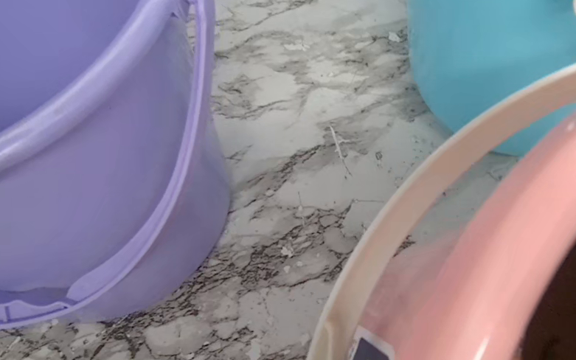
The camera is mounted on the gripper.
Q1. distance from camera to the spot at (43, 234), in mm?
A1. 221 mm

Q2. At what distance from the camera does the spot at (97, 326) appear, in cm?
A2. 34.1 cm

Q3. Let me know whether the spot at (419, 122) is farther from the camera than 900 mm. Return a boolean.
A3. false

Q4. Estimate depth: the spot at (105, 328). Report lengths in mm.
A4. 339 mm

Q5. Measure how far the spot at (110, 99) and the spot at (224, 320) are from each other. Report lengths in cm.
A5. 16.8 cm

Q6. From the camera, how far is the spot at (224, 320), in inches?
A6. 12.9 in

